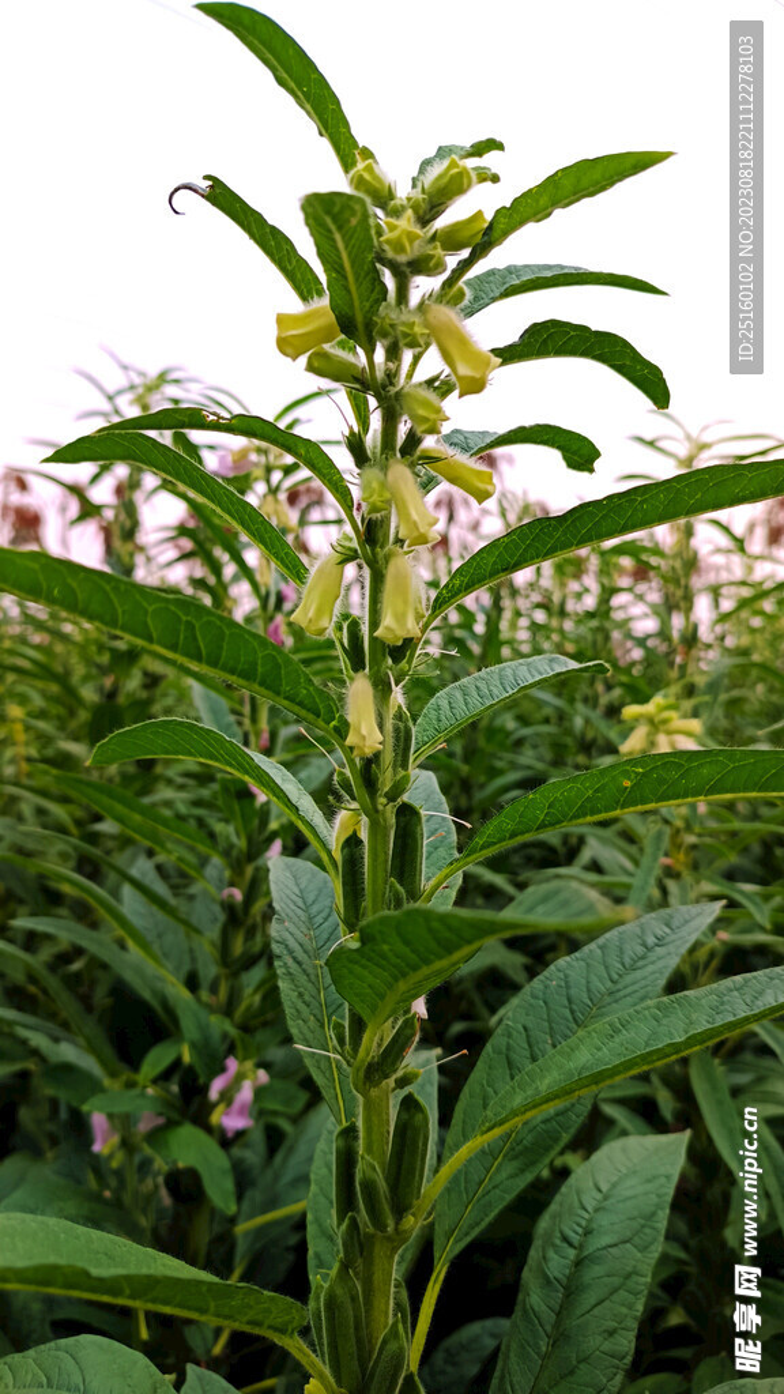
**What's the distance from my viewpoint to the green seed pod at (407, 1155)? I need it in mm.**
244 millimeters

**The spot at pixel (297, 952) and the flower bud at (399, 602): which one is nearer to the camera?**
the flower bud at (399, 602)

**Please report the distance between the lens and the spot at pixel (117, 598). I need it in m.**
0.203 meters

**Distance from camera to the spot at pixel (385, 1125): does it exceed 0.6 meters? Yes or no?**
no

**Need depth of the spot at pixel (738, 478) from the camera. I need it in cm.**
23.4 centimeters

